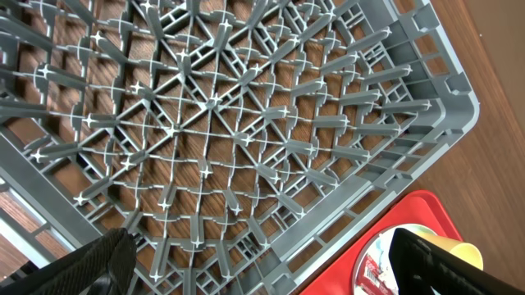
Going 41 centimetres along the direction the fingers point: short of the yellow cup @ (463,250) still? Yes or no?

no

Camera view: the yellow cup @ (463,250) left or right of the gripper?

right

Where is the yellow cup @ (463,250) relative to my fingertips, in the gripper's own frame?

28.2 centimetres to the right; 21.9 centimetres down; 19.7 centimetres forward

